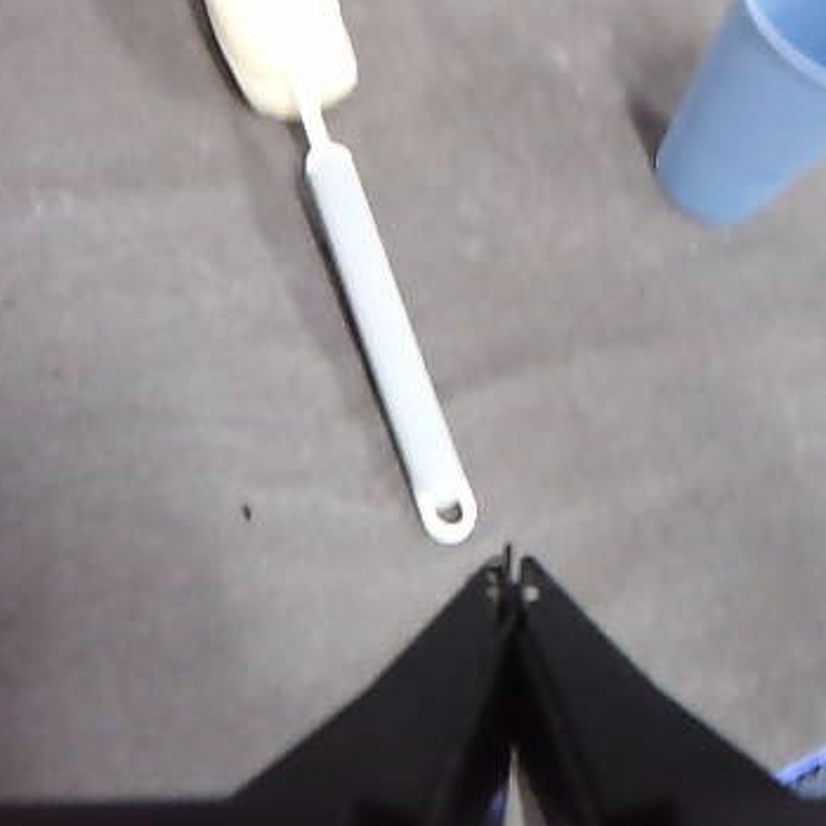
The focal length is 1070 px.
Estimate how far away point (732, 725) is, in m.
0.384
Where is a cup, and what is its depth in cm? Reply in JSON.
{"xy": [794, 105], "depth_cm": 42.8}
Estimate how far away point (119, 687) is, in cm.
31.8
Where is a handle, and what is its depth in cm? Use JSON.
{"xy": [437, 482], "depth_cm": 38.5}
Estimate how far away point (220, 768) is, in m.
0.316
